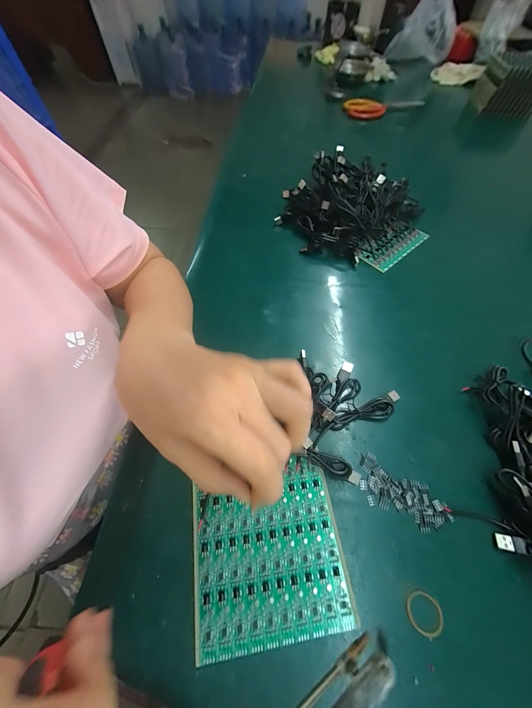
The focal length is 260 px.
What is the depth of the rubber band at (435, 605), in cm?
22.9
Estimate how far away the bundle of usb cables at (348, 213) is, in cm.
48.3
